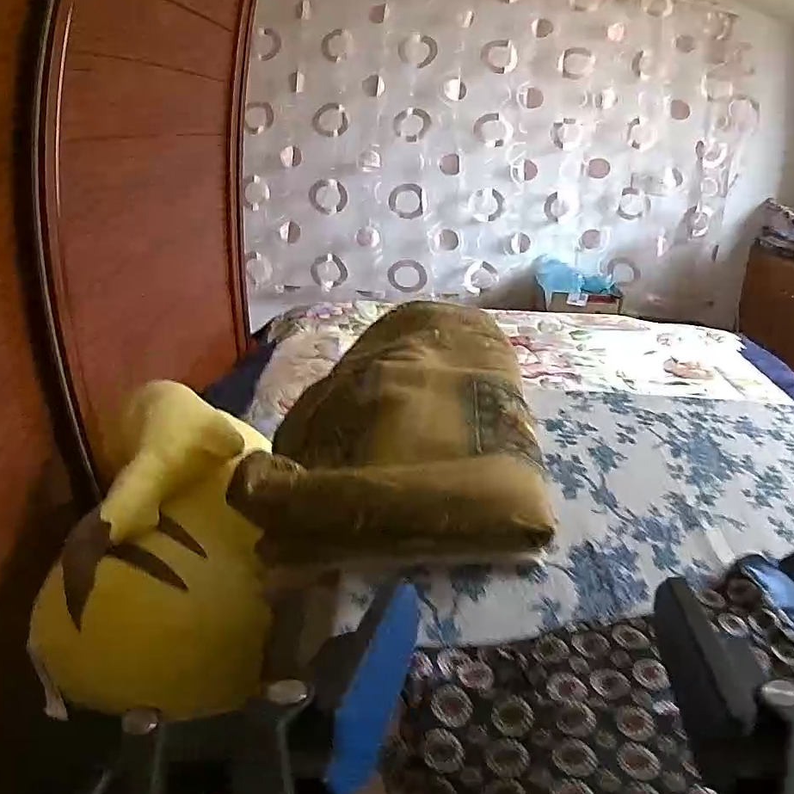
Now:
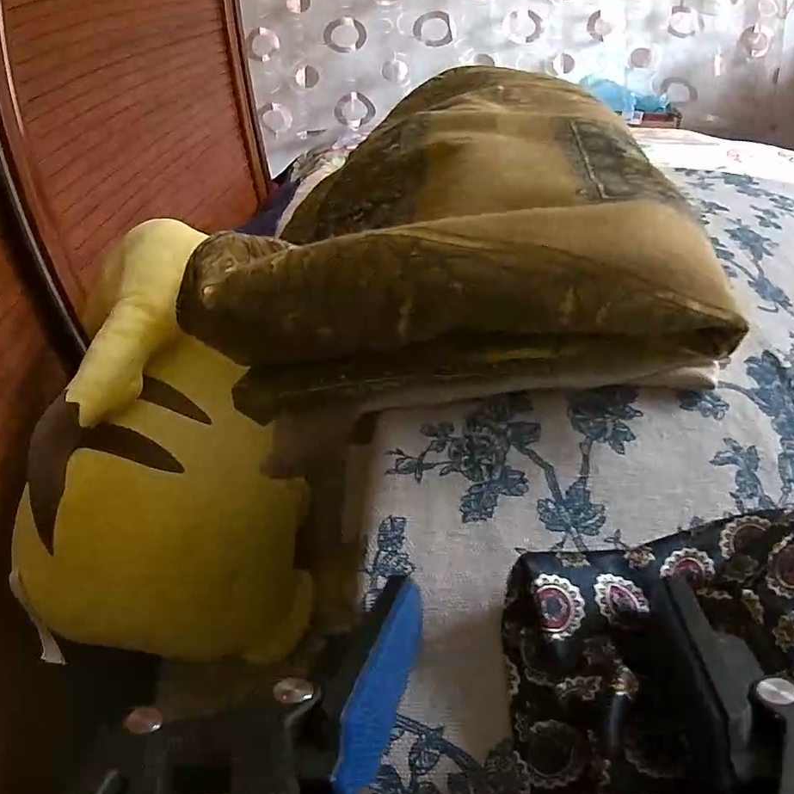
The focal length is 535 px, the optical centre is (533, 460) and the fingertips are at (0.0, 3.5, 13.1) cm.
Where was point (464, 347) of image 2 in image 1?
[389, 539]
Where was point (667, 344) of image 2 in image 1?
[503, 541]
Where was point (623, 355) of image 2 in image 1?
[479, 547]
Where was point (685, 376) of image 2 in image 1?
[519, 558]
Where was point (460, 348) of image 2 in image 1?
[387, 540]
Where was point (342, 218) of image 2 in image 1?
[325, 439]
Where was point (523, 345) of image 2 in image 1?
[420, 540]
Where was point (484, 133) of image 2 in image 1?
[415, 389]
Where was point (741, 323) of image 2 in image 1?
[549, 530]
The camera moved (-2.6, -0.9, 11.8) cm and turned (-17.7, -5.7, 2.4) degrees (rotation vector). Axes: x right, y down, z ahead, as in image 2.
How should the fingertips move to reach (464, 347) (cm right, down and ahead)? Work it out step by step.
Match in image 1: (389, 539)
Lens distortion: too large to triangulate
Estimated depth ≈ 13.8 cm
Right of the camera = (x - centre x) * depth / focal length = (464 - 533) * 13.8 / 535 = -1.8 cm
Down from the camera = (y - centre y) * depth / focal length = (347 - 460) * 13.8 / 535 = -2.9 cm
From the fingertips = (right, down, depth) - fingertips = (-1.8, -2.9, 13.8) - (0.0, 3.5, 13.1) = (-1.8, -6.4, 0.7) cm
Between the fingers? no
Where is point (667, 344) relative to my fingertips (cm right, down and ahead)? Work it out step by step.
Match in image 1: (503, 541)
Lens distortion: small
Without the rotation = (503, 541) rotated by (17.7, 5.7, -2.4) degrees = (557, 374)
Shift in x = 557 - 667 = -110 px
Pixels from centre = 557 - 533 = 24 px
Depth = (focal length * move right - pixels from centre * move ahead) / shift = (535 * (-2.6) - 24 * 11.8) / (-110) = (-1391 - 283.2) / (-110) = -1674.2 / (-110) = 15.2 cm
Right of the camera ≈ 4.0 cm
Down from the camera ≈ -3.4 cm
From the fingertips = (right, down, depth) - fingertips = (4.0, -3.4, 15.2) - (0.0, 3.5, 13.1) = (4.0, -6.9, 2.1) cm
Between the fingers? no
